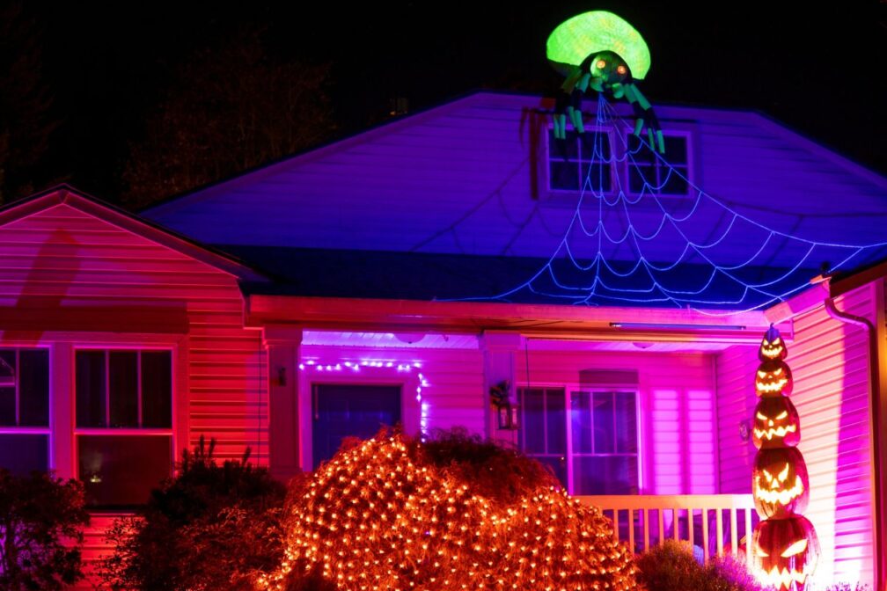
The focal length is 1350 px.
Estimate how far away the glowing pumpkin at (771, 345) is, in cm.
1350.0
